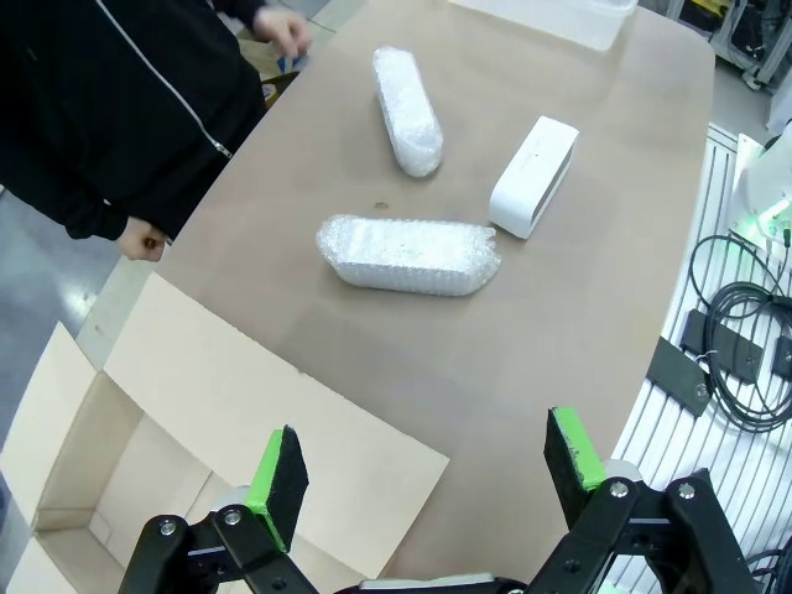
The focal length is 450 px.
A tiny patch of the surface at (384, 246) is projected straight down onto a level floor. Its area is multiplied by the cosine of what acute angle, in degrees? 3
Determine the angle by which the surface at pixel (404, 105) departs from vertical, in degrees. 88
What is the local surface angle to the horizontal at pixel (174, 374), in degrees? 4
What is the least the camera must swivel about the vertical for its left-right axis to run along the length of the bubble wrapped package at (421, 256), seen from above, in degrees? 6
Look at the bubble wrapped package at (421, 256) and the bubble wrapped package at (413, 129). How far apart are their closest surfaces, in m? 0.093
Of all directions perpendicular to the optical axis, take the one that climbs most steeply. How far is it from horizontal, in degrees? 20
